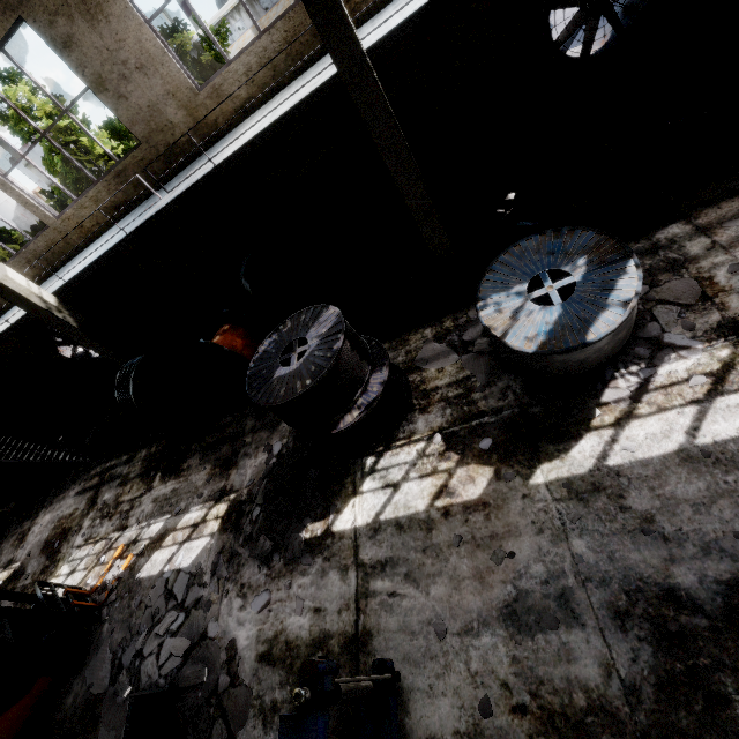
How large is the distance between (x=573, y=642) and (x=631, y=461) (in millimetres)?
2094

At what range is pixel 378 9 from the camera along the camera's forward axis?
7.38 metres

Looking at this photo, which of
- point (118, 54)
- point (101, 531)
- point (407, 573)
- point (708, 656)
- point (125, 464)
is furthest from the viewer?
point (125, 464)

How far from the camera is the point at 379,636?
476cm

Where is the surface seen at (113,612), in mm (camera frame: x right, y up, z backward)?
(-5229, -4970, -7555)

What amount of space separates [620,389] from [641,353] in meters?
0.60

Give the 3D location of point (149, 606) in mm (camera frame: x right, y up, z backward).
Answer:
(-4244, -4578, -7129)

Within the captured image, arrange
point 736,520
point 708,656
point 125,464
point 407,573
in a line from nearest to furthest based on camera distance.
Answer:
point 708,656, point 736,520, point 407,573, point 125,464

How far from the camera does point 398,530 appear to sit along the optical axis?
17.8 feet

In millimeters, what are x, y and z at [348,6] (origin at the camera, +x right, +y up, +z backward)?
(-424, 7206, -7332)

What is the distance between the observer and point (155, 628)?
6465mm

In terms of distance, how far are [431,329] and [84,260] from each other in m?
9.00

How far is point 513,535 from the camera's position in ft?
15.2

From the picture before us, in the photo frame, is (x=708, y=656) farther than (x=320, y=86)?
No

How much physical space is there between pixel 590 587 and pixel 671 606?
2.22 feet

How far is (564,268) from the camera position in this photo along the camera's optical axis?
5.20 m

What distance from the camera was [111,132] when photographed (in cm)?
2506

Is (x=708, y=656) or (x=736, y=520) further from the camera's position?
(x=736, y=520)

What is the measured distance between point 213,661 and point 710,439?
751cm

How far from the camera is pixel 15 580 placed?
1033cm

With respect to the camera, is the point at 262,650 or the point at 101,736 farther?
the point at 101,736

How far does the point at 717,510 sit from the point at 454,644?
3.17m

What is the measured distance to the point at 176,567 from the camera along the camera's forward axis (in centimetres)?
736
